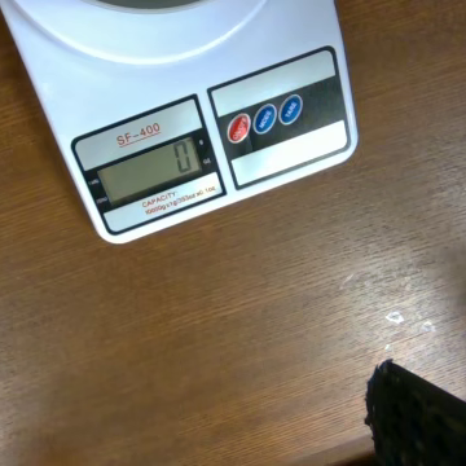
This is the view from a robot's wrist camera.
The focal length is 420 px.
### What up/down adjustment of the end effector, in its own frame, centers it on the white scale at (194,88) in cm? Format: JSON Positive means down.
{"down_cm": -4.5}

